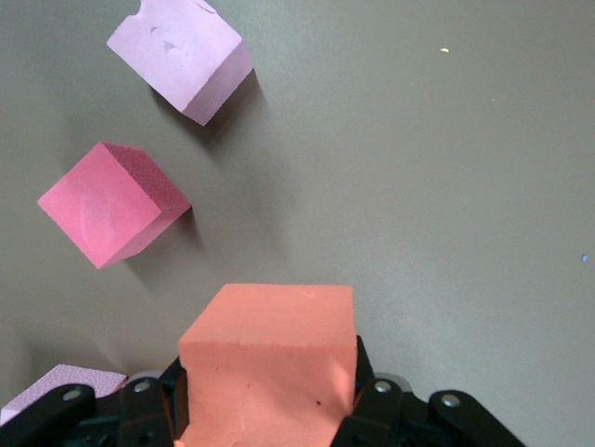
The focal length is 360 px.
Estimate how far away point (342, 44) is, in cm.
27.5
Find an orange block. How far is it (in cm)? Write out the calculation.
Position in the image: (270, 353)
Opposite edges: (183, 365), (355, 365)
Span in the image = 355 - 183 = 172 px
Actual span: about 5.9 cm
Depth = focal length * actual span / span in the image = 360 * 5.9 / 172 = 12.3 cm
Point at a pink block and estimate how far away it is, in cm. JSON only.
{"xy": [114, 202], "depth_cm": 23.0}
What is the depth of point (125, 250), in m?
0.243
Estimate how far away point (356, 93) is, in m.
0.279
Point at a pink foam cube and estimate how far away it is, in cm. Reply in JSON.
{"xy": [104, 382], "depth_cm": 29.3}
